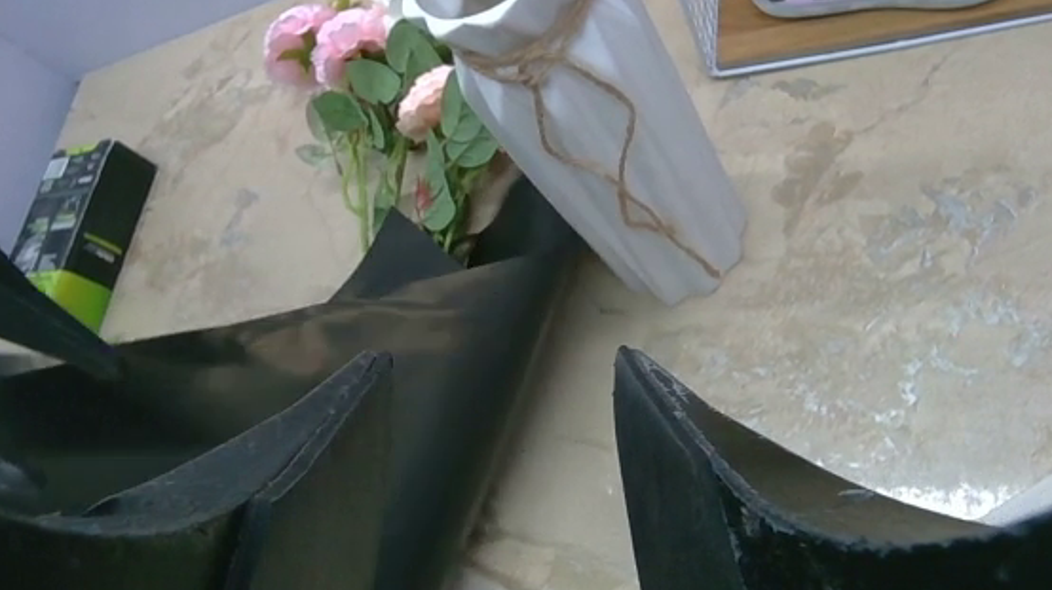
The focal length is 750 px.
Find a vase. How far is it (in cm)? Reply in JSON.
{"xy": [566, 73], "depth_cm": 26.3}
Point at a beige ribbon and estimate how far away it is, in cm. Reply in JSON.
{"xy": [525, 67], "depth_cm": 26.1}
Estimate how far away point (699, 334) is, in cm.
41.5
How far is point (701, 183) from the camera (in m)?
0.350
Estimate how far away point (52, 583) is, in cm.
4.5
